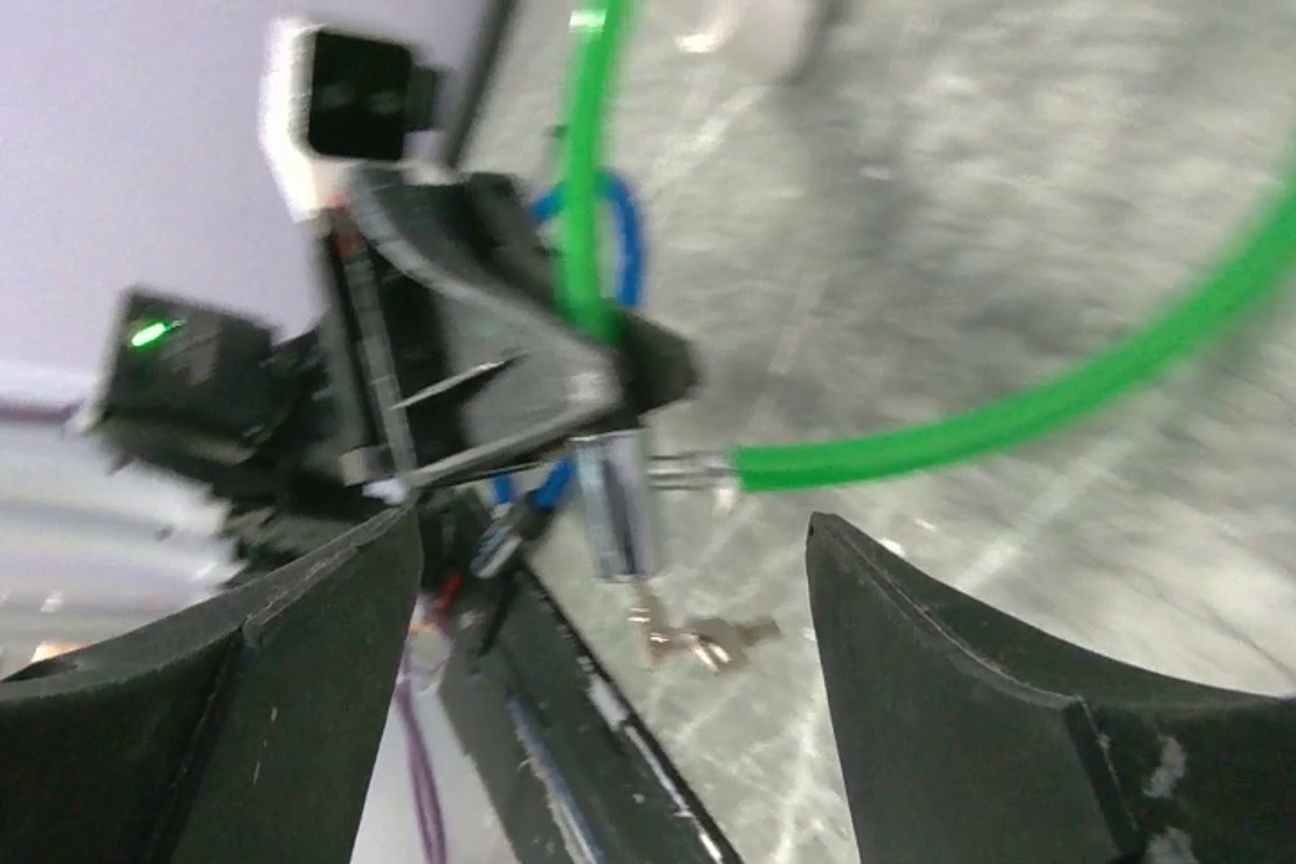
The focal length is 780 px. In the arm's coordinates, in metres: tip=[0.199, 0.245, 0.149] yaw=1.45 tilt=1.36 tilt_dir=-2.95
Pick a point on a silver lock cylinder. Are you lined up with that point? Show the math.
Silver lock cylinder: at (618, 499)
Going straight down, the gripper lands at: (1019, 581)
Offset right in the image ~ -0.042 m
Offset up in the image ~ 0.017 m
Image right, in the arm's axes = (cos(yaw), sin(yaw)) = (cos(1.45), sin(1.45)) = (0.121, 0.993)
Image up, in the arm's axes = (-sin(yaw), cos(yaw)) = (-0.993, 0.121)
Move = offset right * image right + offset up * image up = -0.042 * (0.121, 0.993) + 0.017 * (-0.993, 0.121) = (-0.022, -0.040) m
Target = tip + move = (0.199, 0.245) + (-0.022, -0.040) = (0.177, 0.205) m
Length of the move = sqrt((-0.022)**2 + (-0.040)**2) = 0.046 m
Lined up (within 0.02 m)? 0.046 >= 0.02, so no
